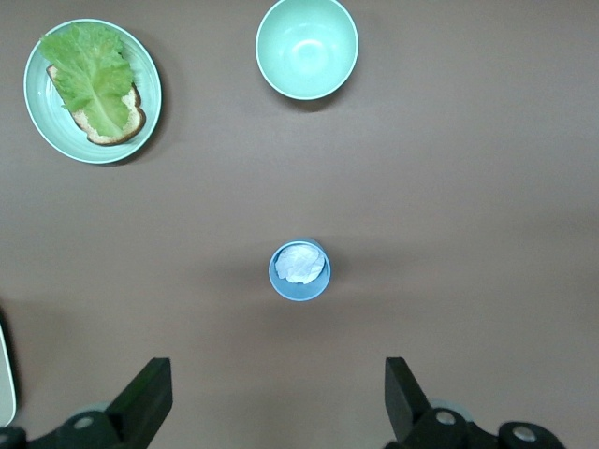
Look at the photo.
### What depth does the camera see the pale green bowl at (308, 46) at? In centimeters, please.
51.6 cm.

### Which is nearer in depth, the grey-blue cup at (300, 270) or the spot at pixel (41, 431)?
The grey-blue cup at (300, 270).

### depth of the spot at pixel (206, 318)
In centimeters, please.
58.6 cm.

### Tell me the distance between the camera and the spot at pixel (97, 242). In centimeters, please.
57.5 cm.

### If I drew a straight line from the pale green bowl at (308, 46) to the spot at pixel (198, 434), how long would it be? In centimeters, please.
64.8 cm.

